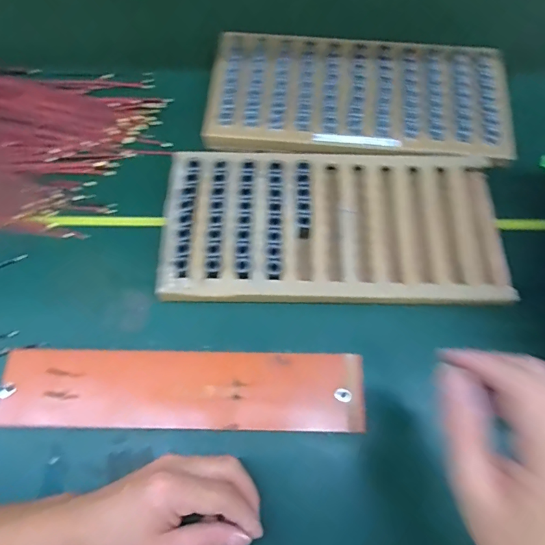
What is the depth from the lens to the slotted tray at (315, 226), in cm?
44.9
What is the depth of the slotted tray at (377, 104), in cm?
51.6
